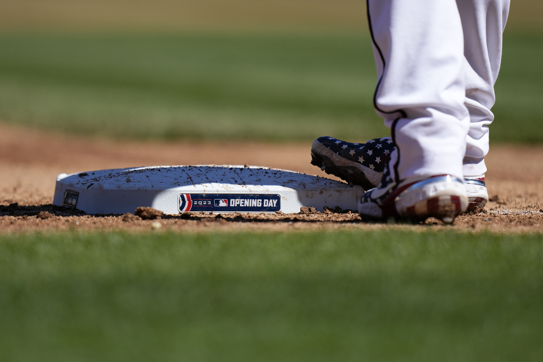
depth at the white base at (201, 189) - 1.27 m
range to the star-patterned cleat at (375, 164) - 1.29 m
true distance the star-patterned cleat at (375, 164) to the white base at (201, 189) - 0.27 m
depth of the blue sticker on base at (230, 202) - 1.27 m
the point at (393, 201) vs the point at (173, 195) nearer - the point at (393, 201)
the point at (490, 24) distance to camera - 1.20 m
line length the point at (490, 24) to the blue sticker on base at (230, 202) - 0.45 m
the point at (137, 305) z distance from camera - 0.84 m
